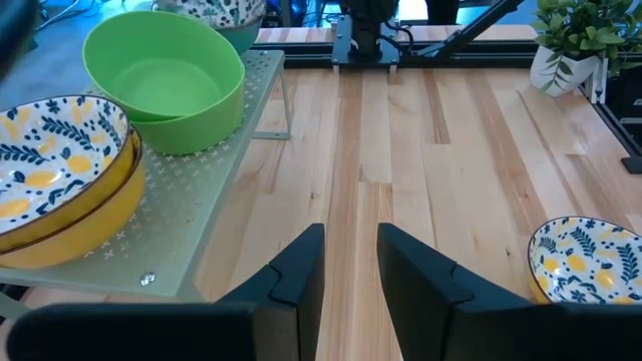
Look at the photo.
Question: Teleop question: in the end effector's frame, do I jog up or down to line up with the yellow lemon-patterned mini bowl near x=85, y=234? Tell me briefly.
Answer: You'd move down.

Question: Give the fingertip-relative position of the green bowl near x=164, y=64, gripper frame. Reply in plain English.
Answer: 6.3 inches left, 2.2 inches up and 8.9 inches forward in the gripper frame.

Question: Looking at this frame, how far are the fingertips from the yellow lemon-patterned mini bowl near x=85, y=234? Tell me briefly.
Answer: Around 6.6 inches to the yellow lemon-patterned mini bowl near x=85, y=234.

